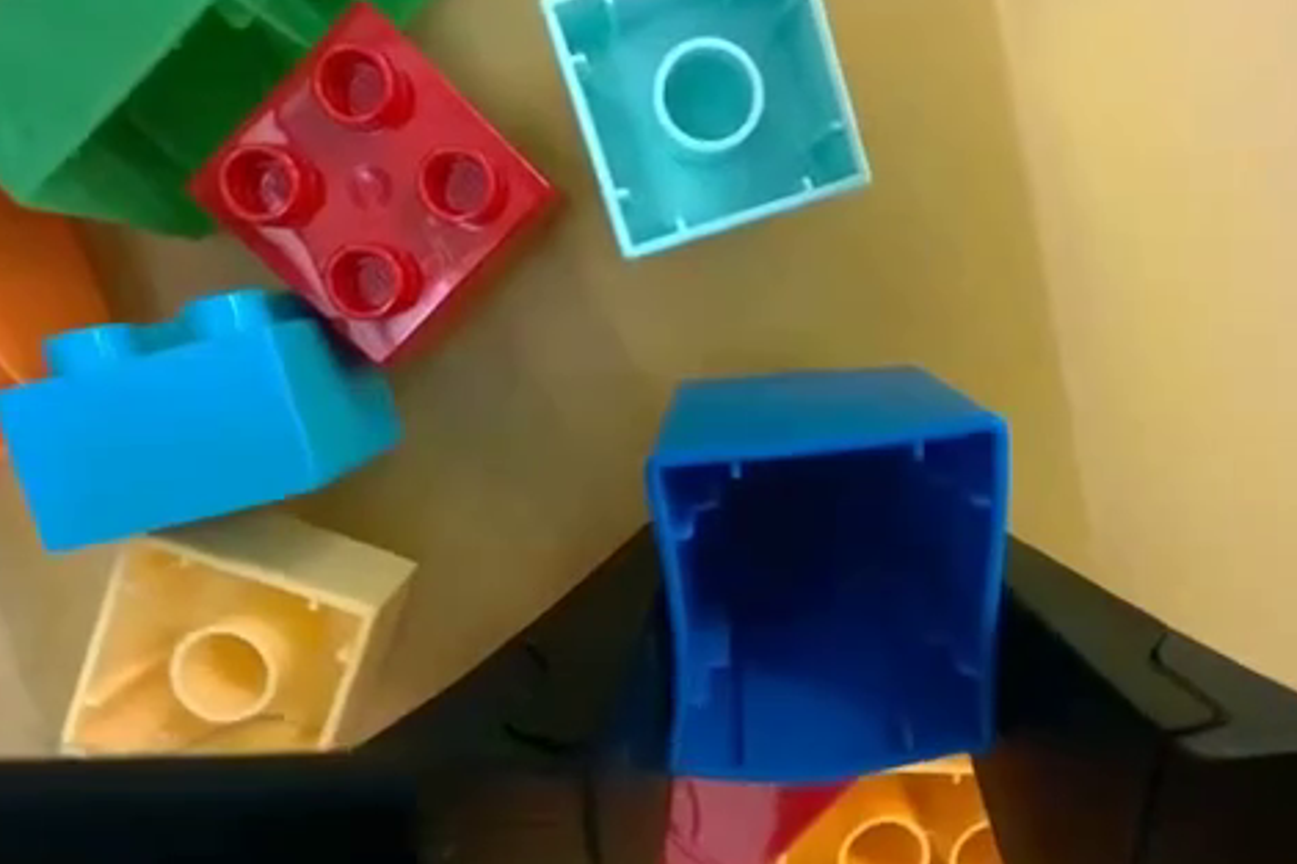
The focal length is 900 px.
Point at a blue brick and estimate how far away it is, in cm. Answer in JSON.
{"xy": [205, 412], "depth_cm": 9.9}
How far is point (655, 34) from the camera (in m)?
0.105
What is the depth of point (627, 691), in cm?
7.3
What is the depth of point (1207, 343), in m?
0.143
